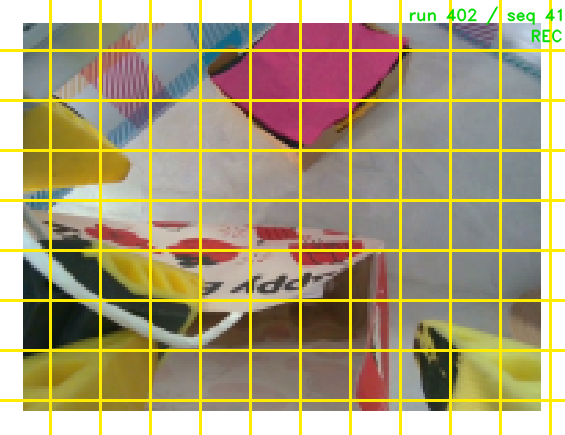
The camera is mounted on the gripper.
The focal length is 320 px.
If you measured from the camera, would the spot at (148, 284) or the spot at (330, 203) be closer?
spot at (148, 284)
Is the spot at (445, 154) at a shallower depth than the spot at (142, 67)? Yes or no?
yes
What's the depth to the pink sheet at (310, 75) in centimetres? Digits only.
44.0
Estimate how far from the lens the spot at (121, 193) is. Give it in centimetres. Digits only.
49.5
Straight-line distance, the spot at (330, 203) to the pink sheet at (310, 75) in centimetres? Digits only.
18.0
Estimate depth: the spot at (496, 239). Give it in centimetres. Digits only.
37.1
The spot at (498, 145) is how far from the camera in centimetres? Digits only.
40.6
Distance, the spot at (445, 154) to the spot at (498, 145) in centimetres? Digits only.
6.6
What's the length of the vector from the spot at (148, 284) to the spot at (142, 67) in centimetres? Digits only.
52.8
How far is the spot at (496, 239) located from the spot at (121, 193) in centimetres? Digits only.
52.1
